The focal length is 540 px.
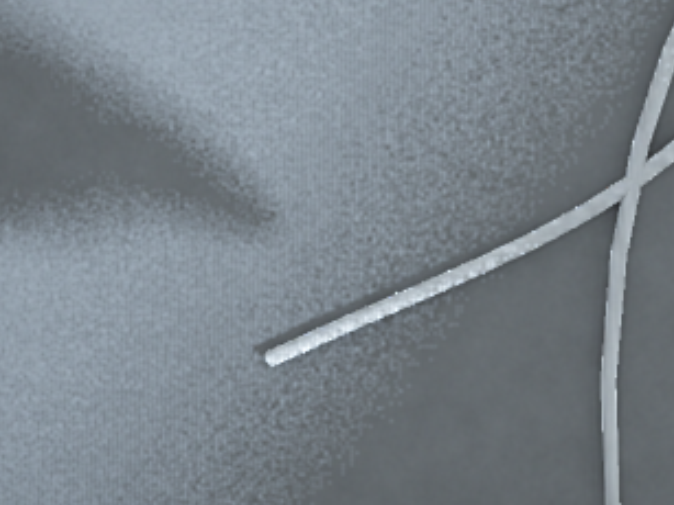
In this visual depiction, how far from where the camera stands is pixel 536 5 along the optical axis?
0.178 m

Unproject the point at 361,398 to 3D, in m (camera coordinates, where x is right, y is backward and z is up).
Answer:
(0.012, -0.221, -0.059)

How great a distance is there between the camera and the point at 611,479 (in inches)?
7.82

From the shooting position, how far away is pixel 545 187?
0.189 metres

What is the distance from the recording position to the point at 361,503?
0.755ft

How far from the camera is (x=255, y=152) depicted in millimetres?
210

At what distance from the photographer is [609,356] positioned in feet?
0.622

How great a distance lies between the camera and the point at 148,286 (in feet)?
0.751

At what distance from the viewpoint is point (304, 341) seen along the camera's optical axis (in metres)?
0.214

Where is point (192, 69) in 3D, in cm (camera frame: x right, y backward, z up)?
(-4.5, -20.9, 6.2)

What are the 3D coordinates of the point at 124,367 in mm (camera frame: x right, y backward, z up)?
(-77, -238, -46)

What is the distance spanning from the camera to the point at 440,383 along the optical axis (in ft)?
0.697
